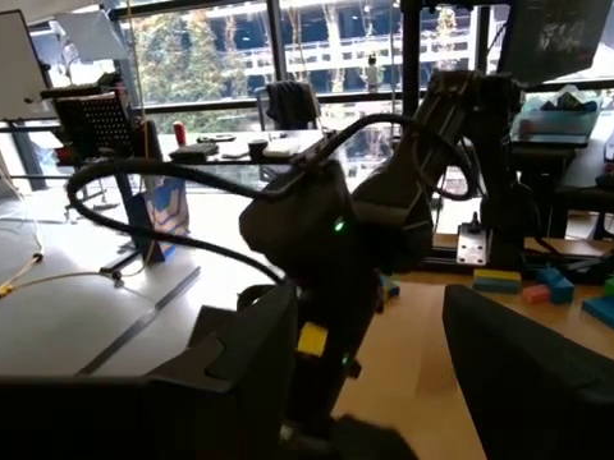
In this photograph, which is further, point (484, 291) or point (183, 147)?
point (183, 147)

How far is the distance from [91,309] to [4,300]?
66.2cm

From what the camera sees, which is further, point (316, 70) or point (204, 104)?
point (204, 104)

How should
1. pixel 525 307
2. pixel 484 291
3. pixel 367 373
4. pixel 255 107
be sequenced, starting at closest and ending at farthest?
pixel 367 373
pixel 525 307
pixel 484 291
pixel 255 107

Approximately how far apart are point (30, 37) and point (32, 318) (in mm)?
2450

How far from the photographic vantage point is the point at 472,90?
396 millimetres

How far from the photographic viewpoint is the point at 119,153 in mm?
2357

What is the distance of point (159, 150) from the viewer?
236.5cm

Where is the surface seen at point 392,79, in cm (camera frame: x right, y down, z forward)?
(68.4, -120.4, 329.8)

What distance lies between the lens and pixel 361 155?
136.31 inches

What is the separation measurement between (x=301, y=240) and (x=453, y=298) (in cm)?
15.0

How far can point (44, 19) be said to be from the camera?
3621mm

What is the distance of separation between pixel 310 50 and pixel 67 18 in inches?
80.17

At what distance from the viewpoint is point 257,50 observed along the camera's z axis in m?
3.463

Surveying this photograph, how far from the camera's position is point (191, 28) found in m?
3.521

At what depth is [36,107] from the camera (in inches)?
142.70

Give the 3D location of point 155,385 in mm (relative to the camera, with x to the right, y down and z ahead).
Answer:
(-14, 15, 39)

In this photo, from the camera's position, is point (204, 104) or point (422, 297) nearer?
point (422, 297)

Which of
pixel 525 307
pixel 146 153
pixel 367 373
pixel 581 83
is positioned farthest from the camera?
pixel 581 83

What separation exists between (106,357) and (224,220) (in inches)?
64.30

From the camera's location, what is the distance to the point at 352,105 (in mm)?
3441

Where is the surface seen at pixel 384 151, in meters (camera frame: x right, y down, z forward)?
(0.641, -0.649, 3.404)
